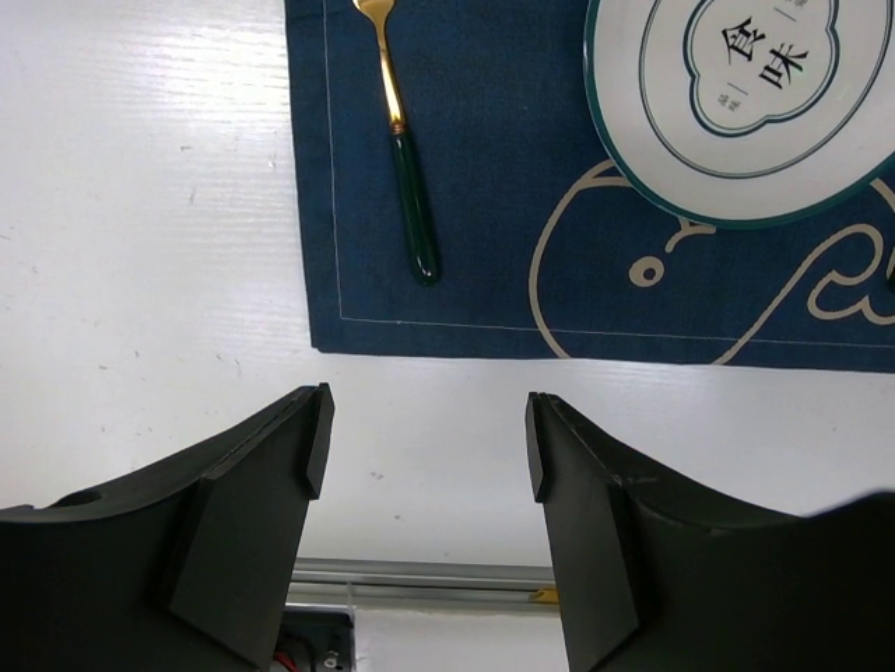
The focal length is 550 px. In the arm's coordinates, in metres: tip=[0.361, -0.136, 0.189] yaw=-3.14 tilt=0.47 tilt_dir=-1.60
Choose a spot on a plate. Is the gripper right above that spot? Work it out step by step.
Plate: pixel (755, 98)
Going straight down, the gripper lands at: (433, 248)
Error right in the picture ≈ 0.162 m
Error up in the picture ≈ 0.079 m
Picture right, in the arm's axes = (cos(yaw), sin(yaw)) = (cos(-3.14), sin(-3.14)) = (-1.000, -0.002)
Picture up, in the arm's axes = (-sin(yaw), cos(yaw)) = (0.002, -1.000)
Move = error right × picture right + error up × picture up = 0.162 × (-1.000, -0.002) + 0.079 × (0.002, -1.000) = (-0.162, -0.079) m
Target = tip + move = (0.361, -0.136) + (-0.162, -0.079) = (0.199, -0.215) m
Distance to move = √((-0.162)² + (-0.079)²) = 0.180 m
Lined up (within 0.02 m)? 0.180 ≥ 0.02, so no
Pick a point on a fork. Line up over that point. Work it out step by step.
Fork: pixel (406, 154)
Going straight down, the gripper lands at: (433, 248)
Error right in the picture ≈ -0.014 m
Error up in the picture ≈ 0.049 m
Picture right, in the arm's axes = (cos(yaw), sin(yaw)) = (cos(-3.14), sin(-3.14)) = (-1.000, -0.002)
Picture up, in the arm's axes = (-sin(yaw), cos(yaw)) = (0.002, -1.000)
Move = error right × picture right + error up × picture up = -0.014 × (-1.000, -0.002) + 0.049 × (0.002, -1.000) = (0.014, -0.049) m
Target = tip + move = (0.361, -0.136) + (0.014, -0.049) = (0.375, -0.185) m
Distance to move = √(0.014² + (-0.049)²) = 0.051 m
Already lined up (within 0.02 m)? 0.051 ≥ 0.02, so no
